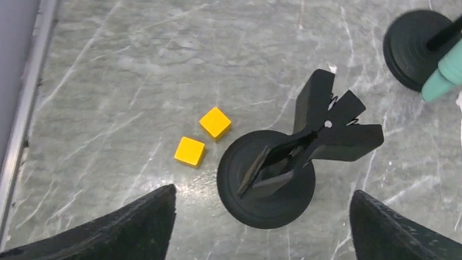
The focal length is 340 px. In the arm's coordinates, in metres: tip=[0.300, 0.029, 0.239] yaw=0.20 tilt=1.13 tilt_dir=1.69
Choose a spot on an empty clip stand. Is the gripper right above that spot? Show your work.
Empty clip stand: pixel (332, 133)
Going straight down, the gripper lands at: (236, 218)
Gap right in the image ≈ 0.035 m
Gap up in the image ≈ 0.031 m
Image right, in the arm's axes = (cos(yaw), sin(yaw)) = (cos(0.20), sin(0.20)) = (0.980, 0.199)
Image up, in the arm's axes = (-sin(yaw), cos(yaw)) = (-0.199, 0.980)
Move = gap right × image right + gap up × image up = 0.035 × (0.980, 0.199) + 0.031 × (-0.199, 0.980) = (0.028, 0.037) m
Target = tip + move = (0.300, 0.029) + (0.028, 0.037) = (0.328, 0.066) m
Distance to move = √(0.028² + 0.037²) = 0.046 m
Lined up (within 0.02 m)? 0.046 ≥ 0.02, so no
